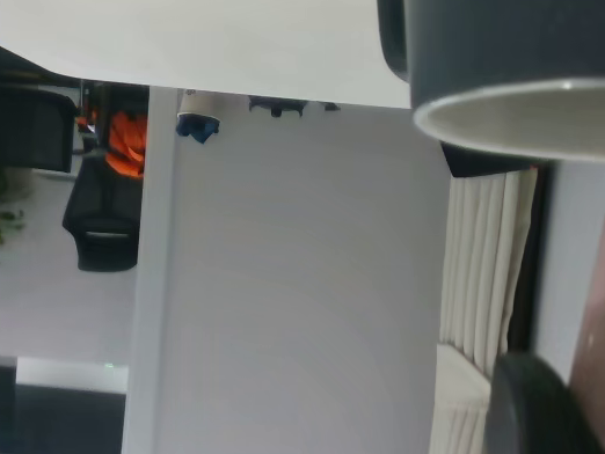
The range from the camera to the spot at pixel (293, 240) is 1521 millimeters.
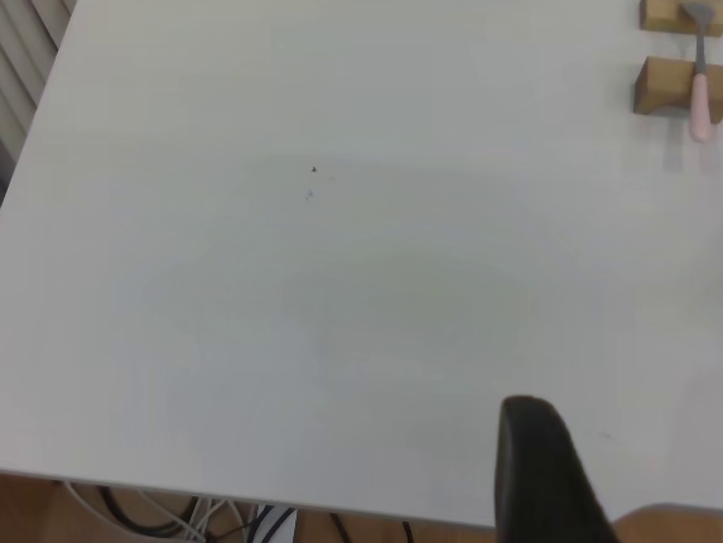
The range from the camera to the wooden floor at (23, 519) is 1505 millimeters.
